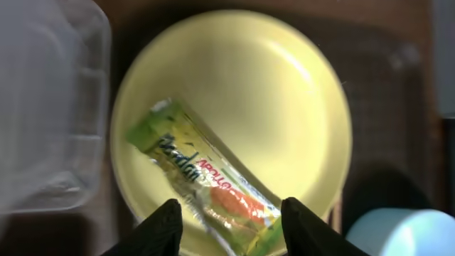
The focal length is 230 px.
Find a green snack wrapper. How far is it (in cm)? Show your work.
Pixel: (239, 217)
Endpoints: (186, 201), (228, 162)
Apparent size = √((228 − 186)² + (201 − 162)²) = 57 px
Real size ≈ 4.2 cm
Depth = focal length × real size / apparent size = 230 × 4.2 / 57 = 16.9 cm
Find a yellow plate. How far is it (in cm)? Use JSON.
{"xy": [250, 74], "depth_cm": 19.1}
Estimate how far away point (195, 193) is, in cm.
16.9
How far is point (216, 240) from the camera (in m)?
0.169
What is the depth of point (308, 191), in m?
0.200
